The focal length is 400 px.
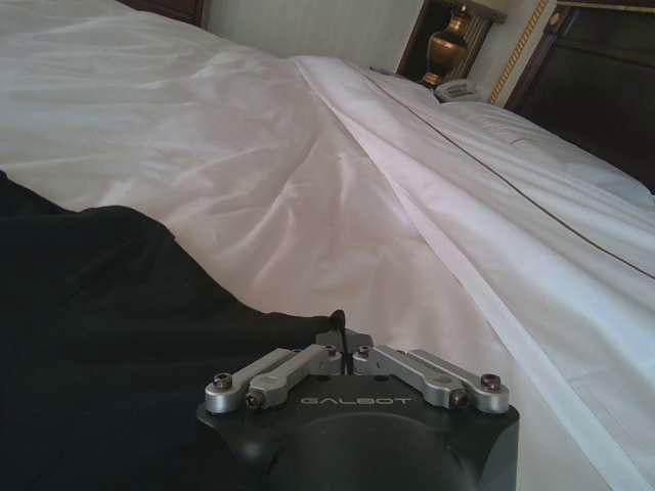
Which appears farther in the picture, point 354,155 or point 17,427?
point 354,155

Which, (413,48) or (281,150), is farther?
(413,48)

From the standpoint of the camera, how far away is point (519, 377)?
335mm

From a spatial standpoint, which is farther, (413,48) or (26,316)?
(413,48)

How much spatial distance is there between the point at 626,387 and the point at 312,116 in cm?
73.3

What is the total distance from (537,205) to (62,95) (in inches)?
25.22

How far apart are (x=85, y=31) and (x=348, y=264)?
2.640 ft

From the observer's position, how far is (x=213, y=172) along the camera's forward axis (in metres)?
0.48

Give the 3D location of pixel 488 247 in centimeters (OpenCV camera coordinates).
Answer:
(18.8, -0.2, 45.4)

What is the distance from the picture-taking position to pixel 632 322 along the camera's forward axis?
34.2cm

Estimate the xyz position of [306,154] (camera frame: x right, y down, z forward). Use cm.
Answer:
(-2.7, -15.3, 65.6)

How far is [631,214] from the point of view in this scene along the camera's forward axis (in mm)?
521

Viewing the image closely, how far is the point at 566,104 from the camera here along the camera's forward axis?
59.68 inches

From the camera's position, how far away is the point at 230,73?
2.822 feet

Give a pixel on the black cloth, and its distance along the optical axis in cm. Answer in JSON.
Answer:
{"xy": [114, 308], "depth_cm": 26.3}

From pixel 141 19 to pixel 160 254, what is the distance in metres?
1.04

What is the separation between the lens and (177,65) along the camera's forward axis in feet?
2.71

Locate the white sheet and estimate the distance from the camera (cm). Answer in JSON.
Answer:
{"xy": [257, 134], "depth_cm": 63.6}

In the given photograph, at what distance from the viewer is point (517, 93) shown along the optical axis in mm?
1757
